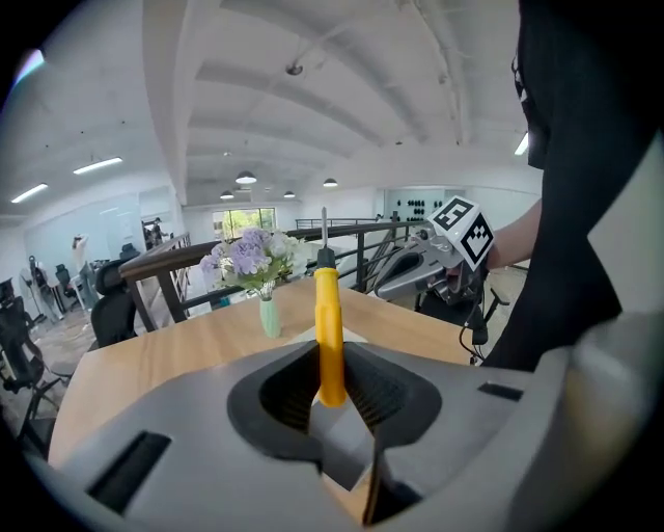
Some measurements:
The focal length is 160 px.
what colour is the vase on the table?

Light green

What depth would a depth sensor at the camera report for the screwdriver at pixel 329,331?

~0.11 m

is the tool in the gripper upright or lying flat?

Upright

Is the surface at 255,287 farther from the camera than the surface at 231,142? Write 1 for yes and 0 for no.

0

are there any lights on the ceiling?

Yes

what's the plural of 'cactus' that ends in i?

Cacti

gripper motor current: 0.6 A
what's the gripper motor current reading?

0.6 A

